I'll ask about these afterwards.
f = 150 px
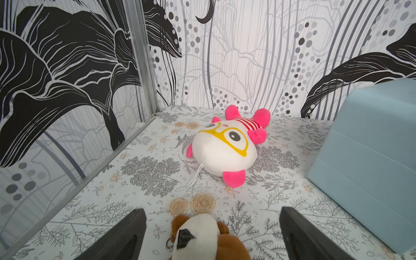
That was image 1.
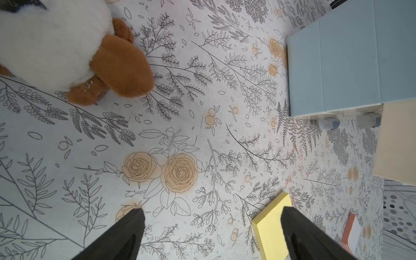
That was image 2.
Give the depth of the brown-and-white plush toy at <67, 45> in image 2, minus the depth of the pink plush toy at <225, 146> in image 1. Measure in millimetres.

-158 mm

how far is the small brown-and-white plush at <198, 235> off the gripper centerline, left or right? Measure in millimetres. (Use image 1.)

left by 15 mm

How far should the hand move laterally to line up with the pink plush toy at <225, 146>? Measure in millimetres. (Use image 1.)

right by 26 mm

